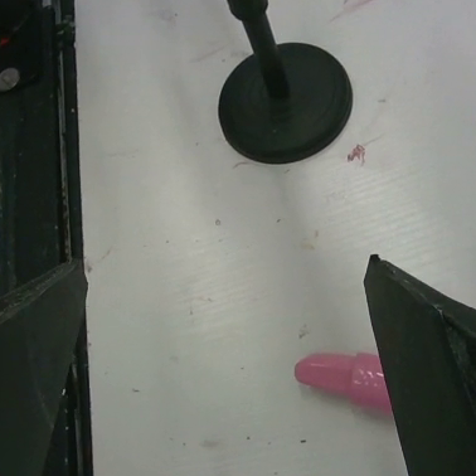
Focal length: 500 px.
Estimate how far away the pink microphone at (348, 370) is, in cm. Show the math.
True span ≈ 2.4 cm
Endpoints: (341, 394), (354, 355)
Apparent span = √((354 - 341)² + (394 - 355)²) = 41 px
Distance from the camera = focal length · true span / apparent span = 500 · 2.4 / 41 = 29.3 cm
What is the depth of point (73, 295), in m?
0.140
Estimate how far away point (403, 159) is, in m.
0.362
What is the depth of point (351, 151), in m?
0.376
